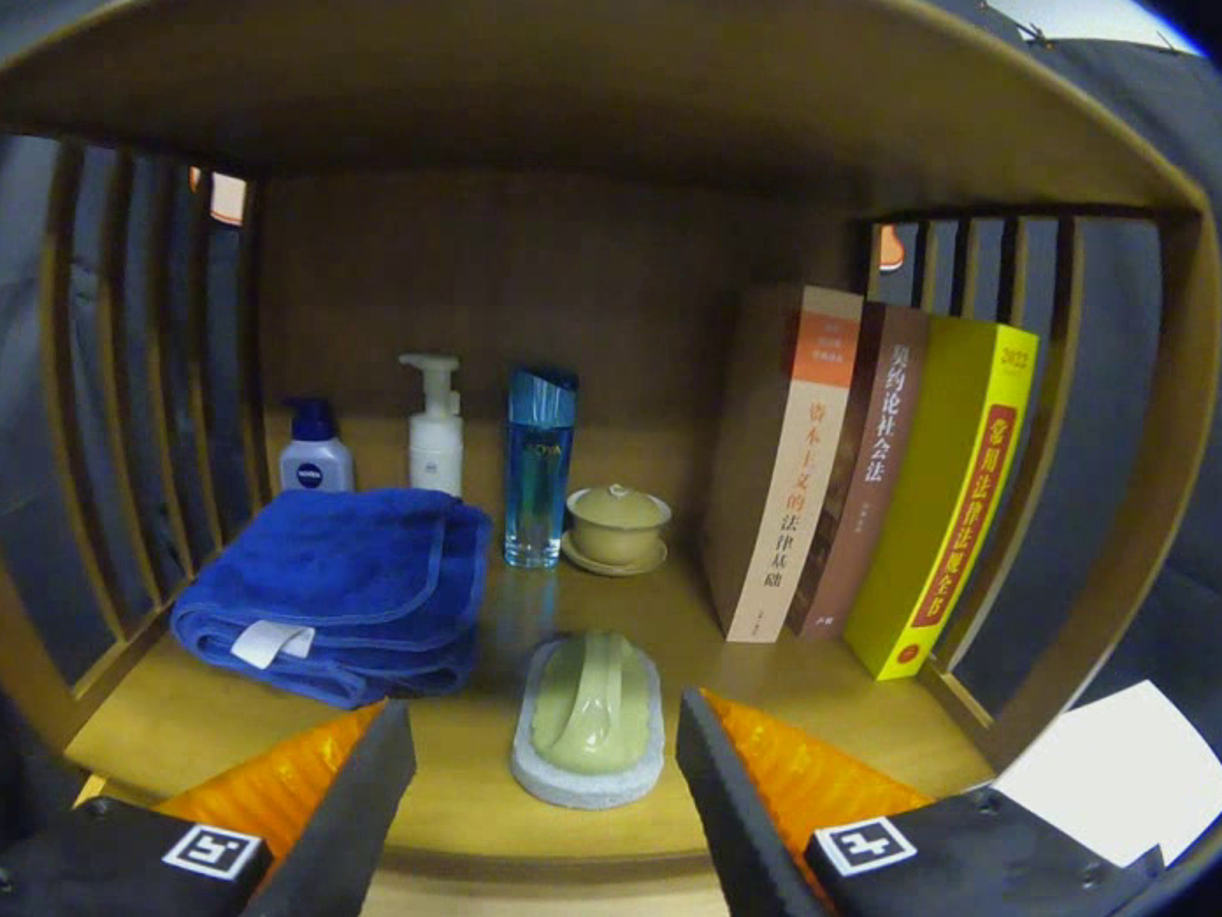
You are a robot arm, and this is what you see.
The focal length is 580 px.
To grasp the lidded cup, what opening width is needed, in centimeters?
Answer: 8.0
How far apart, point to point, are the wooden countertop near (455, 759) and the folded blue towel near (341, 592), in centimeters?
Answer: 12.6
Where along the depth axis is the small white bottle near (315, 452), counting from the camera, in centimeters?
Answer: 45.5
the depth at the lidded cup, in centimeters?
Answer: 43.5
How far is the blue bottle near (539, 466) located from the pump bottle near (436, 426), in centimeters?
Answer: 9.1
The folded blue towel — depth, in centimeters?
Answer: 31.4
